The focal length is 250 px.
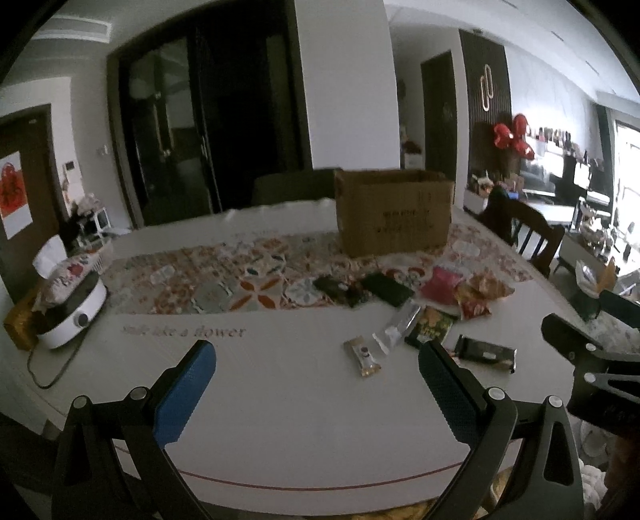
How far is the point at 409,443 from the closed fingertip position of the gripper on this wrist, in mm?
170

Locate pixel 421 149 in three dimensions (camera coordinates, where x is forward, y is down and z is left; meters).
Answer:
(3.192, -1.876, -1.601)

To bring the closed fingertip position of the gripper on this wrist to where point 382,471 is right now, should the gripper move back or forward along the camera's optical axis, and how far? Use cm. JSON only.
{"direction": "forward", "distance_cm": 3.6}

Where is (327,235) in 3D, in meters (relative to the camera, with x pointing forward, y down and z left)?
(0.600, -0.090, -0.024)

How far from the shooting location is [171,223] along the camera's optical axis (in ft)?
2.881

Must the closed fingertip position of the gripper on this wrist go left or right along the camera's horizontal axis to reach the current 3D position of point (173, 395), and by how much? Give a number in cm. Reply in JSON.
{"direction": "left", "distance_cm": 4.9}

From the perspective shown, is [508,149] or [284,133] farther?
[508,149]

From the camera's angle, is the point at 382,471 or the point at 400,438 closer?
the point at 382,471

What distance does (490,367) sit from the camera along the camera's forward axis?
0.775 feet

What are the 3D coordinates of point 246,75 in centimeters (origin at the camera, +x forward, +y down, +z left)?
(124.4, -135.1, 48.6)

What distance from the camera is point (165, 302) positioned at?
422 millimetres

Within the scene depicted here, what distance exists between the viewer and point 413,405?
0.728ft

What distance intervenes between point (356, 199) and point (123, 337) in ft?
1.652

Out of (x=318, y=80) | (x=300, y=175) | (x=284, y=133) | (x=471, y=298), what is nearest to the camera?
(x=471, y=298)

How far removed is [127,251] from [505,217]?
53.49 inches

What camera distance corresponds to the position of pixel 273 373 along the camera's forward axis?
280 mm

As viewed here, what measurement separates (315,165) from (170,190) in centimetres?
116.6

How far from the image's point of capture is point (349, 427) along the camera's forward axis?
0.213 m

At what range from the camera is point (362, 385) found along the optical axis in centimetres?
25.4

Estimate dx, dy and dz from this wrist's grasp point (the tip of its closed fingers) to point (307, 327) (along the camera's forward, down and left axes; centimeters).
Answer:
(21.3, 4.3, 1.4)

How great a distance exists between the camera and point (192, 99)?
1249mm

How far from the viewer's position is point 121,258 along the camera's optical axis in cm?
65.7

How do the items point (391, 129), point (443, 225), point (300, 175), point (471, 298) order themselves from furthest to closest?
point (391, 129), point (300, 175), point (443, 225), point (471, 298)

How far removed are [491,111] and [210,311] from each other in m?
3.050

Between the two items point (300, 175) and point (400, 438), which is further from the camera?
point (300, 175)

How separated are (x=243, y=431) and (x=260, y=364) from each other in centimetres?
9.4

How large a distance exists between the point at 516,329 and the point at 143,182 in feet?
7.483
